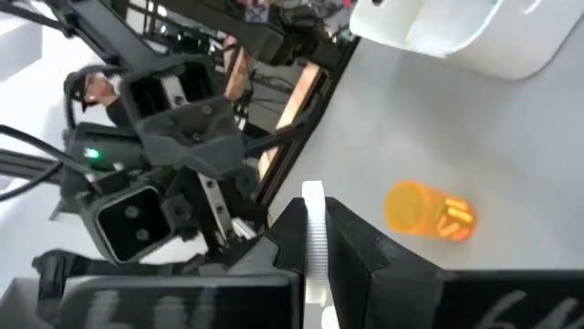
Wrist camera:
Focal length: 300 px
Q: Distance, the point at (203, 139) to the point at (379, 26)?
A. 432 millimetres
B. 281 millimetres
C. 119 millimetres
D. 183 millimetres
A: B
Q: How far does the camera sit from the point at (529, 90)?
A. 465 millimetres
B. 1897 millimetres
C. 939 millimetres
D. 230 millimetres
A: D
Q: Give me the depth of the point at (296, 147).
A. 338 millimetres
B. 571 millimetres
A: B
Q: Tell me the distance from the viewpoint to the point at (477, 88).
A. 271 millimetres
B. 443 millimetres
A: A
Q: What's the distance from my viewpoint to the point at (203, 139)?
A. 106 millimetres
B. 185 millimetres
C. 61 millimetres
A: B
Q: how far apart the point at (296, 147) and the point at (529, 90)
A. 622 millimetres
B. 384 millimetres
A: B
